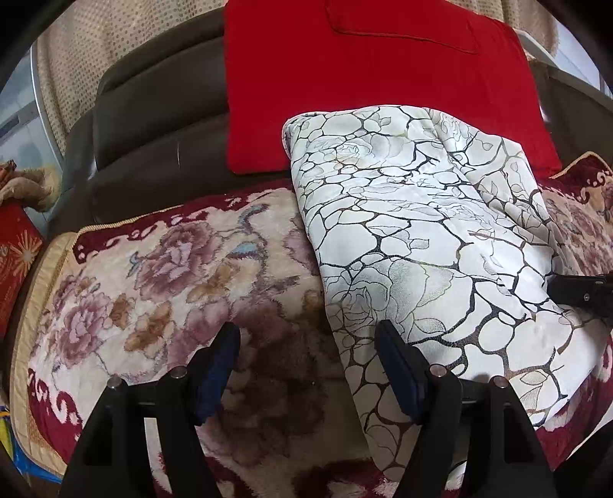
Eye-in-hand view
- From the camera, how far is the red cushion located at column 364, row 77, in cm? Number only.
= 34.6
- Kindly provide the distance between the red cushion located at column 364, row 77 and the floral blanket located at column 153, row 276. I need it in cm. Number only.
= 50.3
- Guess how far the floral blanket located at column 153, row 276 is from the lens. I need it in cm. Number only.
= 25.6
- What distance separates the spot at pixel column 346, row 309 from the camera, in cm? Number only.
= 13.3
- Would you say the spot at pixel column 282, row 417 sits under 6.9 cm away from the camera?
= No
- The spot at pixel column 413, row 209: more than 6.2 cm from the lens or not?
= Yes
